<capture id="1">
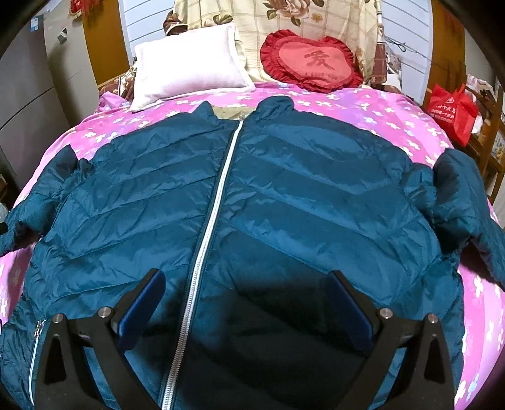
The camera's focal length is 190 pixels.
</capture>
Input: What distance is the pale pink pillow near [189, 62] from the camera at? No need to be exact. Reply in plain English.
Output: The estimated depth of the pale pink pillow near [189, 62] from the camera is 476 millimetres.
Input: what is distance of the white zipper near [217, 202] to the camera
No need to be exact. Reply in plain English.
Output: The z-distance from the camera to the white zipper near [217, 202] is 194 millimetres.
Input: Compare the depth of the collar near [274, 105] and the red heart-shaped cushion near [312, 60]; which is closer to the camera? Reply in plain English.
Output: In the comparison between the collar near [274, 105] and the red heart-shaped cushion near [312, 60], the closer to the camera is the collar.
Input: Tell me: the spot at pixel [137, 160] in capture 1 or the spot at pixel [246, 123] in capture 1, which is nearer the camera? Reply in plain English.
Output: Between the spot at pixel [137, 160] in capture 1 and the spot at pixel [246, 123] in capture 1, the one that comes first in depth is the spot at pixel [137, 160] in capture 1.
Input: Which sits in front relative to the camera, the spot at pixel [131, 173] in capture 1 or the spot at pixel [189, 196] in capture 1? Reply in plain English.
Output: Of the spot at pixel [189, 196] in capture 1 and the spot at pixel [131, 173] in capture 1, the one nearer the lens is the spot at pixel [189, 196] in capture 1.
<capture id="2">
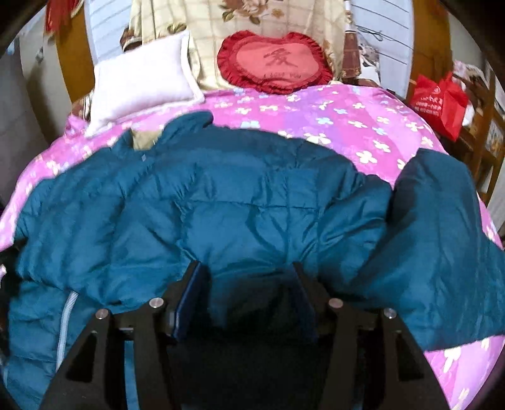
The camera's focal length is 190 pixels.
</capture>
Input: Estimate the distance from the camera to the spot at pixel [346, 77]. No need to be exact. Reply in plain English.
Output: Seen from the camera, the spot at pixel [346, 77] lies at a depth of 526 millimetres.
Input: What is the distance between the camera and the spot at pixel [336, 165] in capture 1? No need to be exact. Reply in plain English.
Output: The depth of the spot at pixel [336, 165] in capture 1 is 210 millimetres.
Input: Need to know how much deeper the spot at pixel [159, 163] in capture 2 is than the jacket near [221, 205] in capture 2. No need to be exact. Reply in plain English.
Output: The difference in camera distance, the spot at pixel [159, 163] in capture 2 minus the jacket near [221, 205] in capture 2, is 49 millimetres.
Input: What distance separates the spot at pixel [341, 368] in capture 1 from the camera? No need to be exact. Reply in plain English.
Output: In camera coordinates, the spot at pixel [341, 368] in capture 1 has a depth of 79 millimetres.
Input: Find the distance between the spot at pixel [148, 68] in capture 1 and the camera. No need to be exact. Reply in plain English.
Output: In camera coordinates, the spot at pixel [148, 68] in capture 1 has a depth of 479 millimetres.
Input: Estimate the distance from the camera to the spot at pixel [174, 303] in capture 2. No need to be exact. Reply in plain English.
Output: Relative to the camera, the spot at pixel [174, 303] in capture 2 sits at a depth of 73 millimetres.
